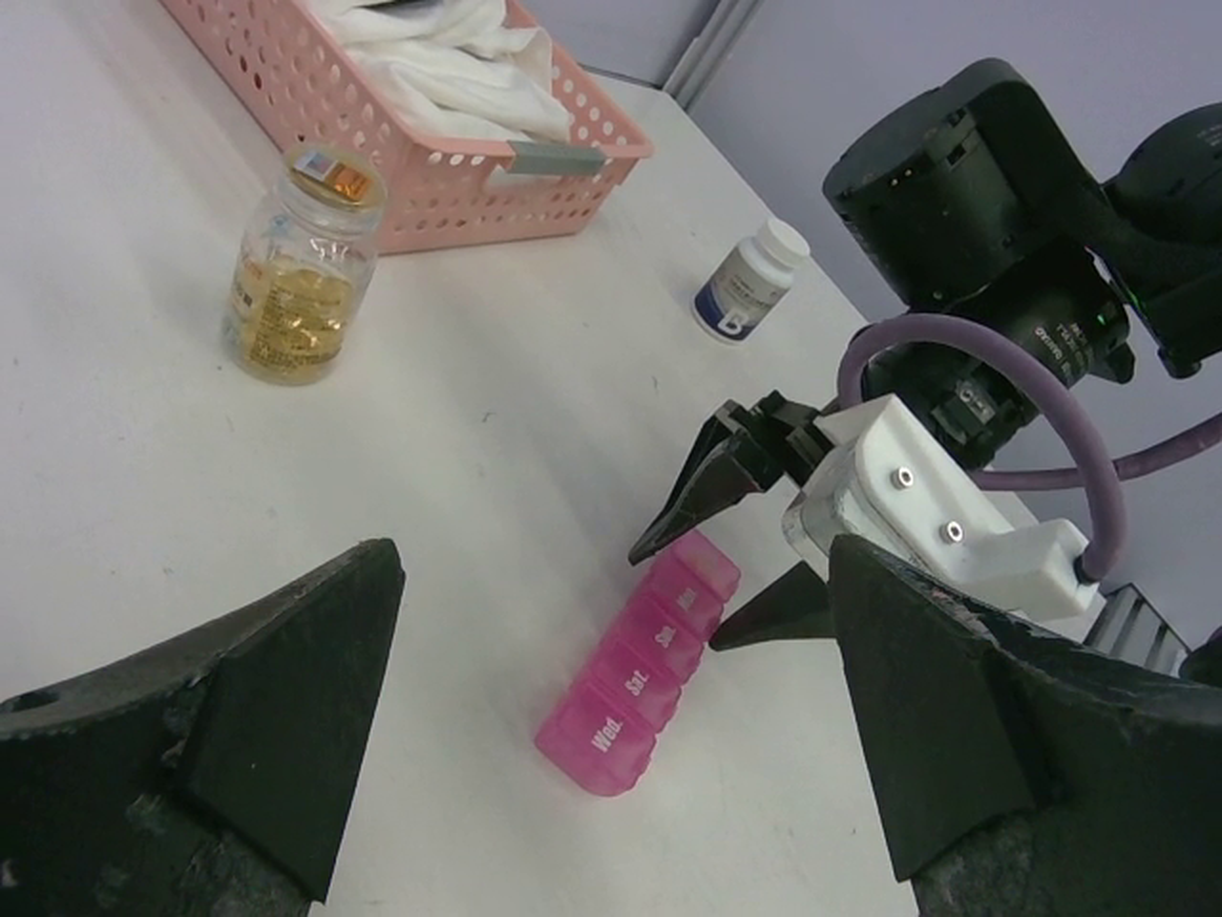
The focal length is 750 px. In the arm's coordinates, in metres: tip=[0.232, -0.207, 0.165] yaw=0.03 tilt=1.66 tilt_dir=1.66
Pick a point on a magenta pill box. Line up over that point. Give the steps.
Magenta pill box: pixel (600, 734)
Where the gripper would land: (376, 809)
Error right in the picture: about 0.071 m
Error up in the picture: about 0.033 m
Picture right, in the arm's axes = (cos(yaw), sin(yaw)) = (cos(0.03), sin(0.03)) = (1.000, 0.030)
Picture up, in the arm's axes = (-sin(yaw), cos(yaw)) = (-0.030, 1.000)
Move = error right * picture right + error up * picture up = 0.071 * (1.000, 0.030) + 0.033 * (-0.030, 1.000) = (0.070, 0.035) m
Target = tip + move = (0.232, -0.207) + (0.070, 0.035) = (0.302, -0.172) m
Distance to move = sqrt(0.070^2 + 0.035^2) = 0.078 m
Lined up to begin with (within 0.02 m)? 0.078 >= 0.02, so no
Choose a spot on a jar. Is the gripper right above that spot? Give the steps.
Jar: pixel (308, 256)
Where the gripper would land: (376, 809)
Error right in the picture: about -0.088 m
Error up in the picture: about 0.164 m
Picture right, in the arm's axes = (cos(yaw), sin(yaw)) = (cos(0.03), sin(0.03)) = (1.000, 0.030)
Picture up, in the arm's axes = (-sin(yaw), cos(yaw)) = (-0.030, 1.000)
Move = error right * picture right + error up * picture up = -0.088 * (1.000, 0.030) + 0.164 * (-0.030, 1.000) = (-0.093, 0.161) m
Target = tip + move = (0.232, -0.207) + (-0.093, 0.161) = (0.139, -0.046) m
Distance to move = sqrt((-0.093)^2 + 0.161^2) = 0.186 m
Lined up (within 0.02 m)? 0.186 >= 0.02, so no
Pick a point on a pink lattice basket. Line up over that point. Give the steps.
Pink lattice basket: pixel (461, 191)
Where the gripper would land: (376, 809)
Error right in the picture: about -0.042 m (as if seen from straight overhead; perspective puts the point's pixel right of the landing spot)
Error up in the picture: about 0.297 m
Picture right, in the arm's axes = (cos(yaw), sin(yaw)) = (cos(0.03), sin(0.03)) = (1.000, 0.030)
Picture up, in the arm's axes = (-sin(yaw), cos(yaw)) = (-0.030, 1.000)
Move = error right * picture right + error up * picture up = -0.042 * (1.000, 0.030) + 0.297 * (-0.030, 1.000) = (-0.051, 0.296) m
Target = tip + move = (0.232, -0.207) + (-0.051, 0.296) = (0.181, 0.089) m
Distance to move = sqrt((-0.051)^2 + 0.296^2) = 0.300 m
Lined up to begin with (within 0.02 m)? 0.300 >= 0.02, so no
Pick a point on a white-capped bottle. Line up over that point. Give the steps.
White-capped bottle: pixel (753, 277)
Where the gripper would land: (376, 809)
Error right in the picture: about 0.162 m
Error up in the picture: about 0.369 m
Picture right, in the arm's axes = (cos(yaw), sin(yaw)) = (cos(0.03), sin(0.03)) = (1.000, 0.030)
Picture up, in the arm's axes = (-sin(yaw), cos(yaw)) = (-0.030, 1.000)
Move = error right * picture right + error up * picture up = 0.162 * (1.000, 0.030) + 0.369 * (-0.030, 1.000) = (0.151, 0.374) m
Target = tip + move = (0.232, -0.207) + (0.151, 0.374) = (0.383, 0.167) m
Distance to move = sqrt(0.151^2 + 0.374^2) = 0.403 m
Lined up to begin with (within 0.02 m)? 0.403 >= 0.02, so no
